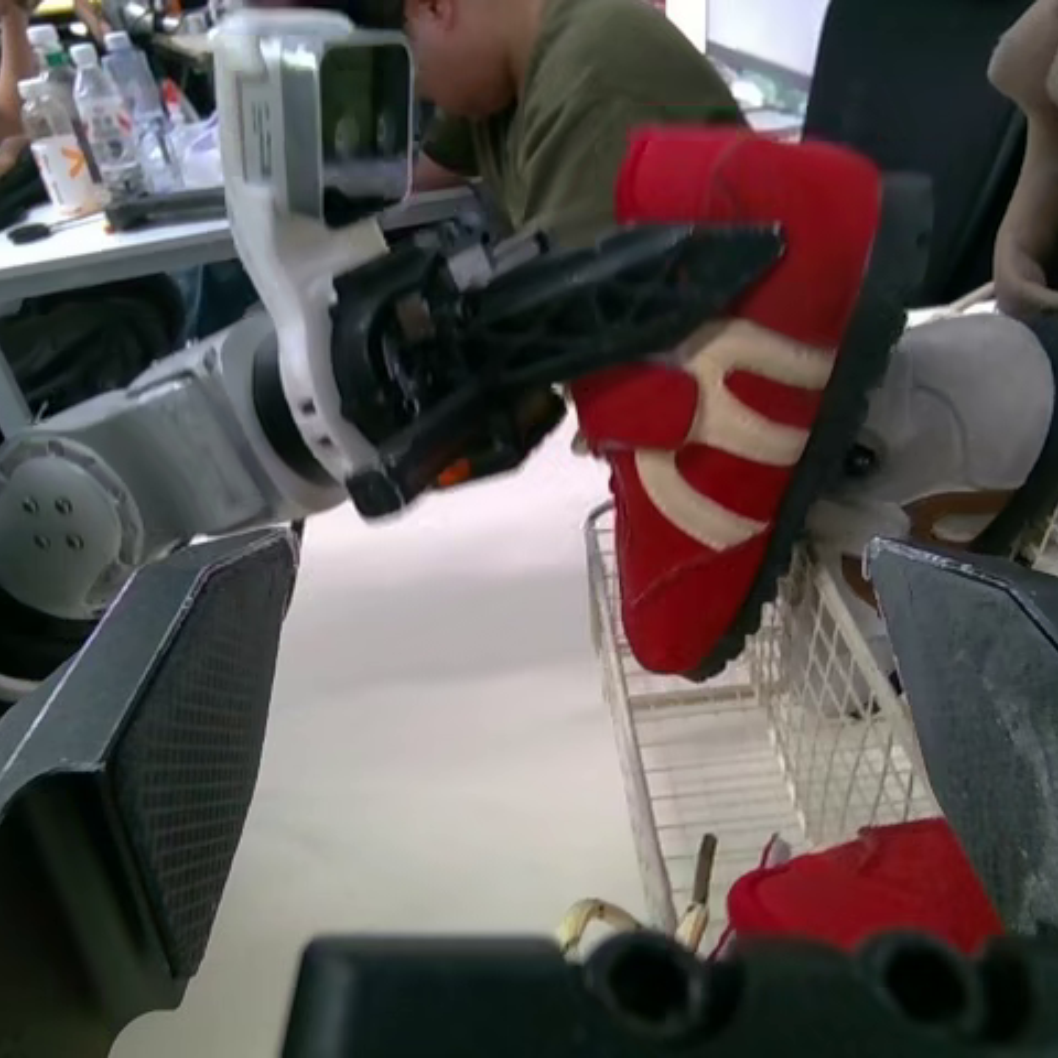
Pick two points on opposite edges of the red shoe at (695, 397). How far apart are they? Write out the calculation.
Real size ~ 6.3 cm
Endpoints: (591, 375), (854, 433)
Size in the image = sqrt((854 - 591)**2 + (433 - 375)**2) = 269 px
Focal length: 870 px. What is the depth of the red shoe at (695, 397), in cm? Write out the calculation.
Distance = focal length * real size / size in the image = 870 * 6.3 / 269 = 20.4 cm
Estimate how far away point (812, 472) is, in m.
0.211
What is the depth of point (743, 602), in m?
0.243
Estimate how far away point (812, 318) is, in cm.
18.6
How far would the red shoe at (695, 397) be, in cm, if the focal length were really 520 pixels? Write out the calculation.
Distance = focal length * real size / size in the image = 520 * 6.3 / 269 = 12.2 cm
